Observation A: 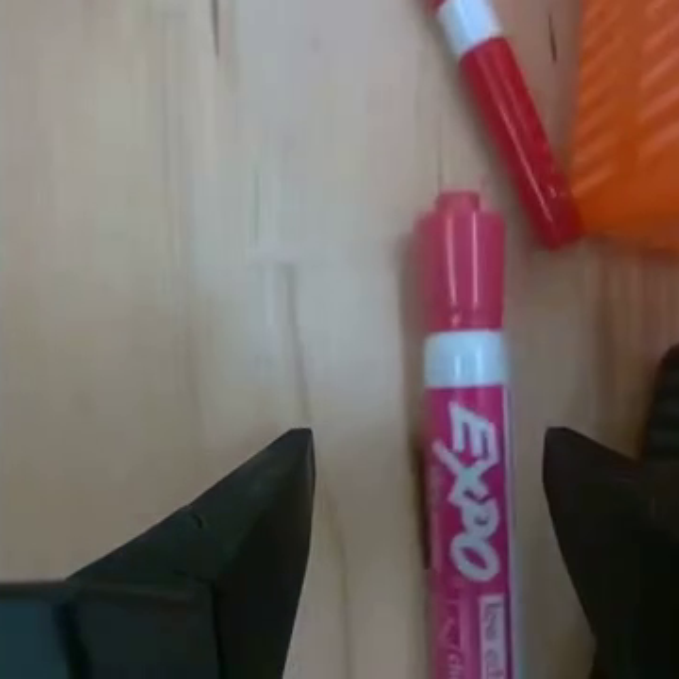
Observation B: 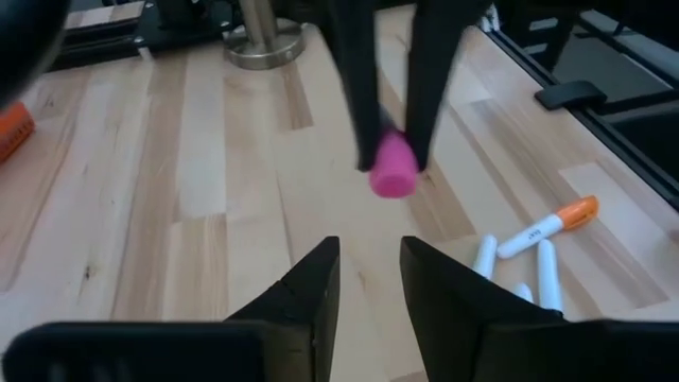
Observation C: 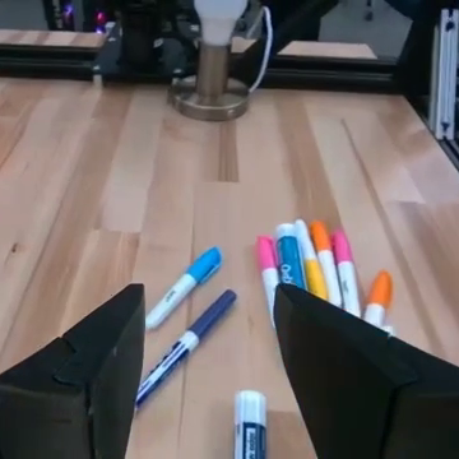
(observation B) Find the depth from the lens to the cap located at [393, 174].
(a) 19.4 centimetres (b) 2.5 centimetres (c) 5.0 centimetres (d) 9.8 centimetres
(d) 9.8 centimetres
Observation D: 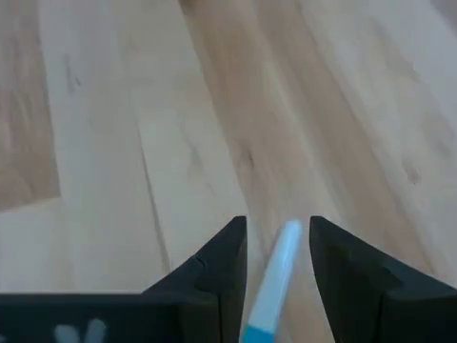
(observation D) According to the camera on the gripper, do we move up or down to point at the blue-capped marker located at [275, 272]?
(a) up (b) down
(b) down
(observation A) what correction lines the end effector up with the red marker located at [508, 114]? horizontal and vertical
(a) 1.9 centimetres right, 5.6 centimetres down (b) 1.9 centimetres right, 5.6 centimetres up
(b) 1.9 centimetres right, 5.6 centimetres up
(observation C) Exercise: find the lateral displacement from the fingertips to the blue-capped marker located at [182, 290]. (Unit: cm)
0.6 centimetres left
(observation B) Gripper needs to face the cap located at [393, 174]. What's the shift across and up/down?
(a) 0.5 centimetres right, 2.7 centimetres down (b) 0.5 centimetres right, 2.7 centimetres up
(b) 0.5 centimetres right, 2.7 centimetres up
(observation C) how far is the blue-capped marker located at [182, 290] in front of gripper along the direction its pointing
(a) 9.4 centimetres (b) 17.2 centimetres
(b) 17.2 centimetres
